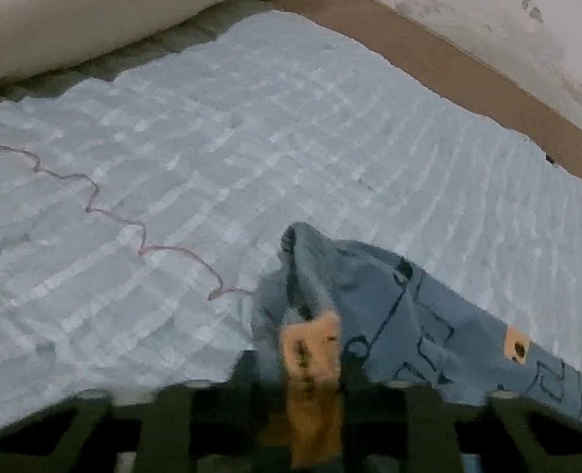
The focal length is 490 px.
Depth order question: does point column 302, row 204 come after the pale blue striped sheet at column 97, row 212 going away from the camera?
yes
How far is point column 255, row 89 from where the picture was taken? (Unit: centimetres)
36.6 centimetres
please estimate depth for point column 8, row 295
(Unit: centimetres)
15.6 centimetres
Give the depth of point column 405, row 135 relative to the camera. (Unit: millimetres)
409 millimetres
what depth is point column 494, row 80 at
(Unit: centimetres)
108.2 centimetres
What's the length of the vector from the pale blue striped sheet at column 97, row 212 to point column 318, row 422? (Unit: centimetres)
13.9 centimetres
